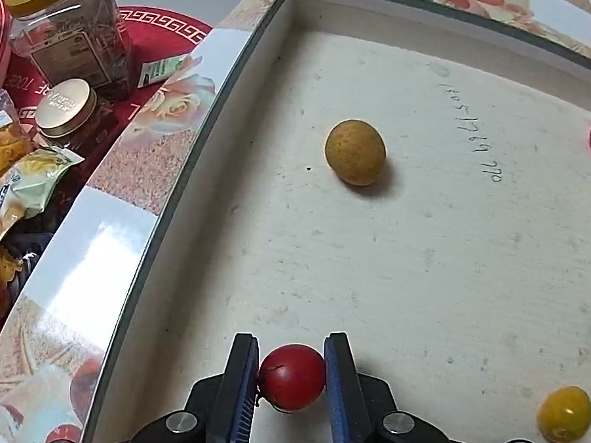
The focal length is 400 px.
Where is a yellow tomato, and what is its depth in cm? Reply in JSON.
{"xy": [564, 413], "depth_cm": 11.3}
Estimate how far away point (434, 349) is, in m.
0.142
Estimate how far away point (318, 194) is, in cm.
16.9
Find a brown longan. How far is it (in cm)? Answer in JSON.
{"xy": [354, 153], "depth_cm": 15.3}
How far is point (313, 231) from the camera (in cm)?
16.2
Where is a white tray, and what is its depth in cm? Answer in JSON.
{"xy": [419, 252], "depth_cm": 15.7}
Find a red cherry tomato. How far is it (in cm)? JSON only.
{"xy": [293, 376], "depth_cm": 11.1}
